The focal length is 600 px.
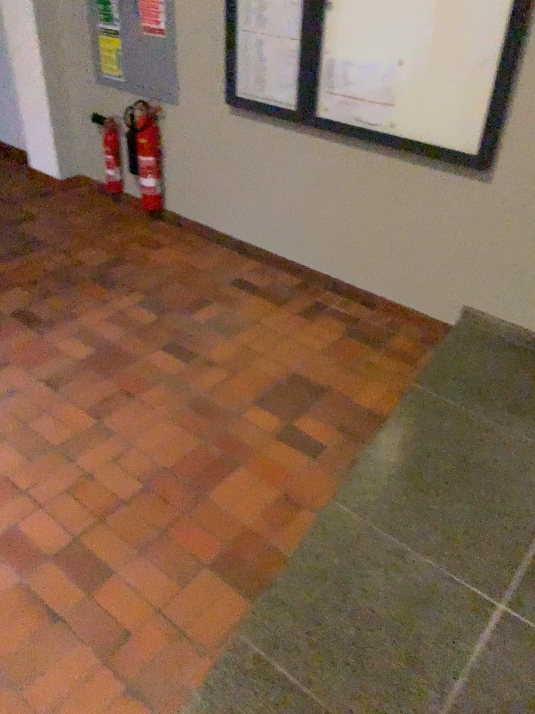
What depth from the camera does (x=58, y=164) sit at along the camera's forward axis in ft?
14.5

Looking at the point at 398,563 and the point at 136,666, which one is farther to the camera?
the point at 398,563

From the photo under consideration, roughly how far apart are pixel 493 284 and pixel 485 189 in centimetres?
44

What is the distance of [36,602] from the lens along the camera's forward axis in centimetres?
179

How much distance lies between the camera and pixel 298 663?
151cm

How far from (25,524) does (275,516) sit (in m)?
0.86

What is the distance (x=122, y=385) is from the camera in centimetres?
264

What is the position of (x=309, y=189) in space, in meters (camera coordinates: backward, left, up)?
(-3.26, -0.23, 0.87)

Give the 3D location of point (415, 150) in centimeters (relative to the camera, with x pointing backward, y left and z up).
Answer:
(-275, -69, 92)

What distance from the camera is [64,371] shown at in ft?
8.89

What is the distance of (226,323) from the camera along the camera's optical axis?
3.06m

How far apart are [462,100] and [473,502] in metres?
1.65

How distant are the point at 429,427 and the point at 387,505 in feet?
1.46

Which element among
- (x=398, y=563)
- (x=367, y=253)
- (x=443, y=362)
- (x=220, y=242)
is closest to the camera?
(x=398, y=563)

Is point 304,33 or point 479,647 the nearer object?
point 479,647

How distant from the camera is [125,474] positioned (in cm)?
222

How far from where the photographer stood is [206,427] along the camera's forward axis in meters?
2.44

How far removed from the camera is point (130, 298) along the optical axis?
3242mm

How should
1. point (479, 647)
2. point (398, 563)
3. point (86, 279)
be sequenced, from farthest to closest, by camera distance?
point (86, 279)
point (398, 563)
point (479, 647)

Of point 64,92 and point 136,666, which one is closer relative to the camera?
point 136,666

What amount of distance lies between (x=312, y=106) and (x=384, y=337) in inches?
48.0

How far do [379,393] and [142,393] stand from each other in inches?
41.0

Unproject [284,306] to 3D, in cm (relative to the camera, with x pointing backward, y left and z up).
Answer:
(-321, -10, 23)
